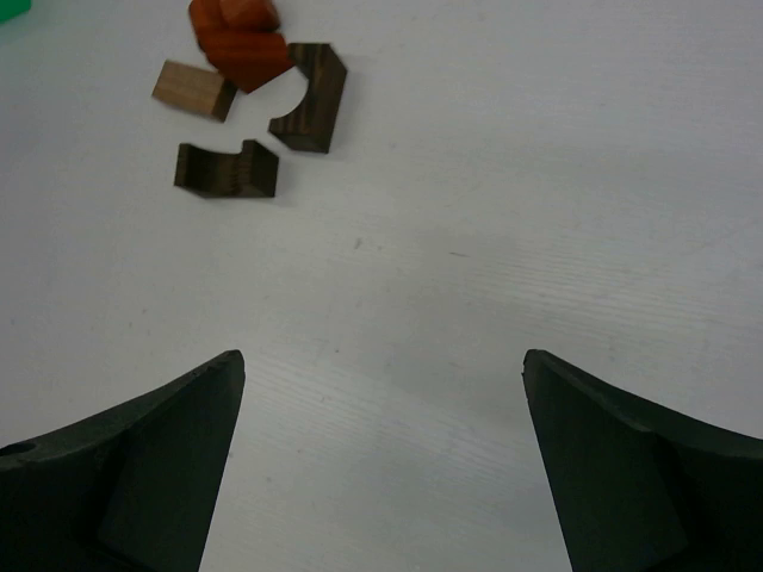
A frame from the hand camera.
lateral correction for the light tan block: 13.6cm left.
the light tan block approach depth from fingertips: 23.3cm.
